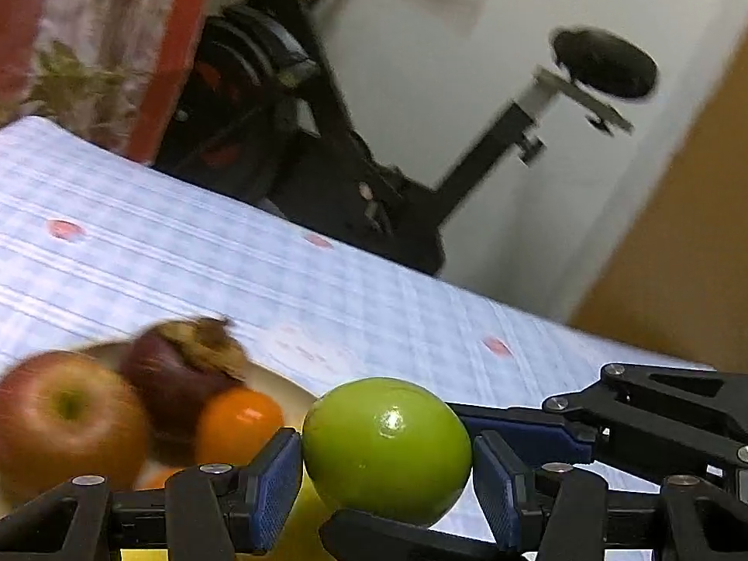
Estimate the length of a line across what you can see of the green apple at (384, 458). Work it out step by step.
True span ≈ 3.6 cm
Edge pixels: (374, 513), (399, 380)
Apparent span = sqrt((399 - 374)^2 + (513 - 380)^2) = 135 px
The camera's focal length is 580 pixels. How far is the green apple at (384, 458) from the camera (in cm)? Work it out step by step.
Depth = focal length * true span / apparent span = 580 * 3.6 / 135 = 15.5 cm
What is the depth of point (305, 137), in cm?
116.7
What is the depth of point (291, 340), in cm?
36.2
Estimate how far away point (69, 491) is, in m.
0.088
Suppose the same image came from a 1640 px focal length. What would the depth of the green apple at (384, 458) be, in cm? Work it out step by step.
Depth = focal length * true span / apparent span = 1640 * 3.6 / 135 = 43.7 cm
